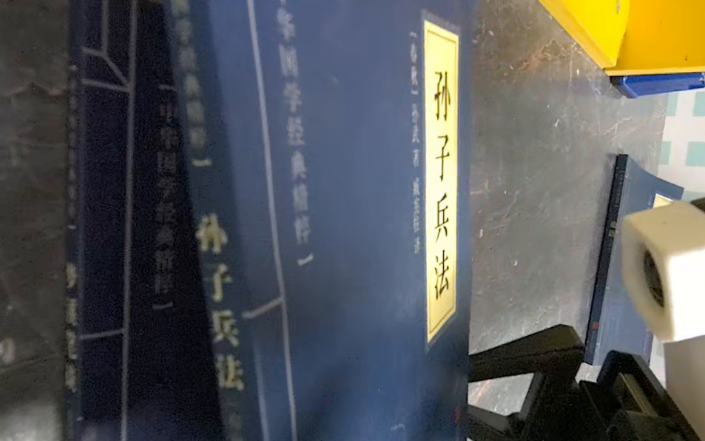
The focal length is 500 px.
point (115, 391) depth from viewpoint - 11.5 cm
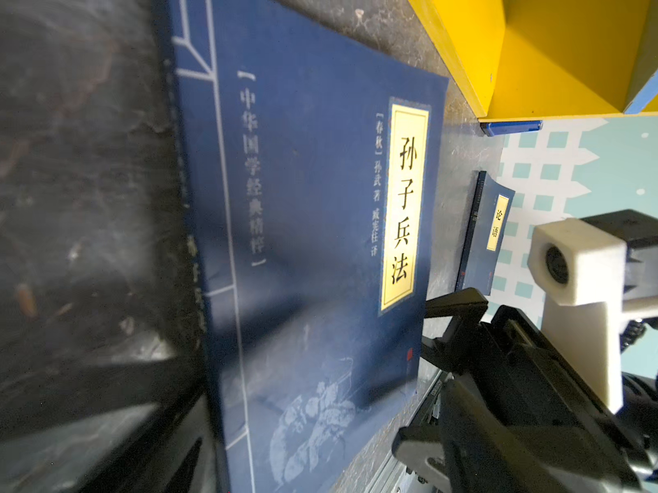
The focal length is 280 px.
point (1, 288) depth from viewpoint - 5.4 cm
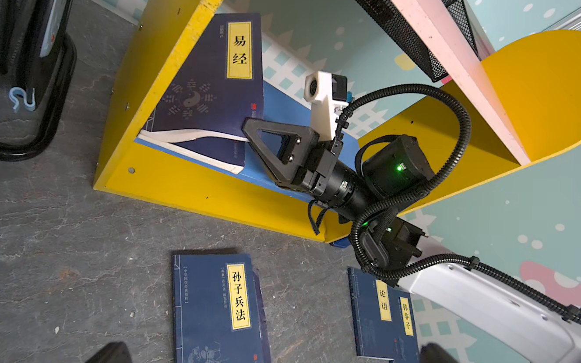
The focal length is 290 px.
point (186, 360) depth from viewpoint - 36.7 cm
